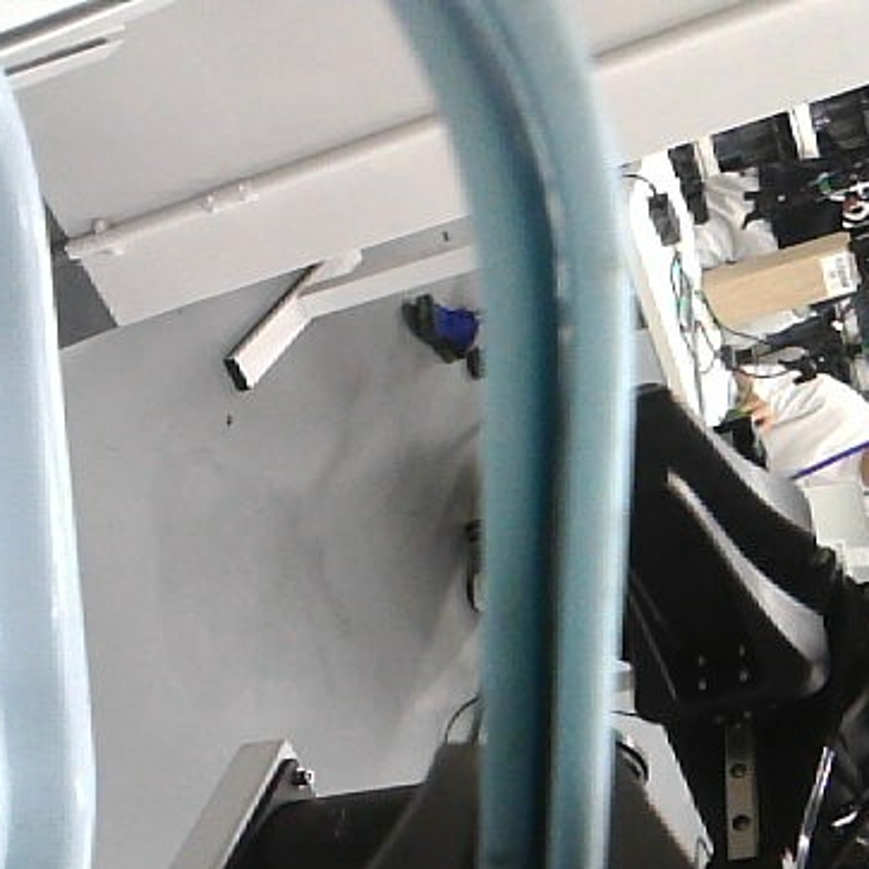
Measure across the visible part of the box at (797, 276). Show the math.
Real size ≈ 26.3 cm
Opposite edges: (710, 302), (852, 260)
Size in the image = √((852 - 710)² + (302 - 260)²) = 148 px
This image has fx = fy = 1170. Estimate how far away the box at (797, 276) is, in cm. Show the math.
Distance = focal length × real size / size in the image = 1170 × 26.3 / 148 = 207.9 cm
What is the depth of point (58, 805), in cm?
25.0
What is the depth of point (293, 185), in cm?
129.6
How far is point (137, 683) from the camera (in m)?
1.49
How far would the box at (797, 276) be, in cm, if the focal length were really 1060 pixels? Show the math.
Distance = focal length × real size / size in the image = 1060 × 26.3 / 148 = 188.4 cm
